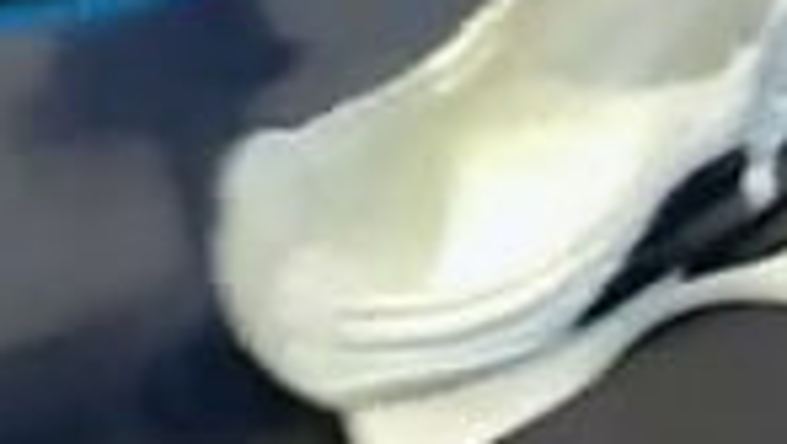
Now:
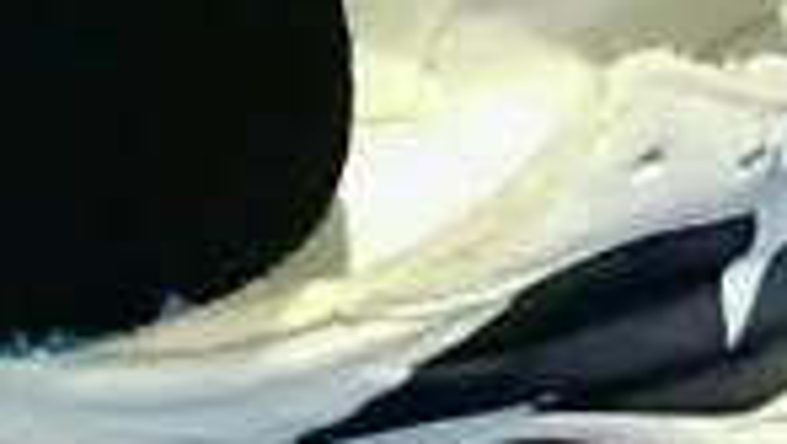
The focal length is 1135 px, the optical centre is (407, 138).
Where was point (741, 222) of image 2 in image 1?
[739, 148]
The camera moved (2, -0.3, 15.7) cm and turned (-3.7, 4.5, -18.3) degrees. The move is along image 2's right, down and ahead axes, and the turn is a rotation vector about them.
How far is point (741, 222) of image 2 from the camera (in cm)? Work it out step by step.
Same point in image 1: (739, 148)
Lens distortion: too large to triangulate
Depth: about 14.2 cm
